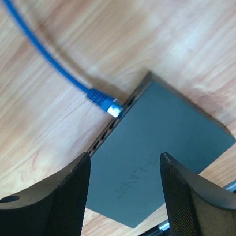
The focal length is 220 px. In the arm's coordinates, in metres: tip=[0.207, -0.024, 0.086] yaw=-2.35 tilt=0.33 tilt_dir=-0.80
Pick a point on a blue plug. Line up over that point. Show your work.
Blue plug: pixel (101, 99)
Going straight down, the gripper lands at: (125, 121)
Error right in the picture ~ -0.019 m
Error up in the picture ~ 0.016 m
Picture right, in the arm's axes = (cos(yaw), sin(yaw)) = (cos(-2.35), sin(-2.35)) = (-0.703, -0.711)
Picture up, in the arm's axes = (-sin(yaw), cos(yaw)) = (0.711, -0.703)
Move = error right * picture right + error up * picture up = -0.019 * (-0.703, -0.711) + 0.016 * (0.711, -0.703) = (0.025, 0.002) m
New position = tip + move = (0.207, -0.024) + (0.025, 0.002) = (0.232, -0.022) m
Distance to move = sqrt(0.025**2 + 0.002**2) = 0.025 m
Already lined up (within 0.02 m)? 0.025 >= 0.02, so no
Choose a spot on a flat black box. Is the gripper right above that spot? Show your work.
Flat black box: pixel (164, 145)
Going straight down, the gripper lands at: (125, 121)
Error right in the picture ~ 0.035 m
Error up in the picture ~ -0.026 m
Picture right, in the arm's axes = (cos(yaw), sin(yaw)) = (cos(-2.35), sin(-2.35)) = (-0.703, -0.711)
Picture up, in the arm's axes = (-sin(yaw), cos(yaw)) = (0.711, -0.703)
Move = error right * picture right + error up * picture up = 0.035 * (-0.703, -0.711) + (-0.026) * (0.711, -0.703) = (-0.043, -0.007) m
New position = tip + move = (0.207, -0.024) + (-0.043, -0.007) = (0.164, -0.031) m
Distance to move = sqrt((-0.043)**2 + (-0.007)**2) = 0.044 m
Lined up (within 0.02 m)? 0.044 >= 0.02, so no
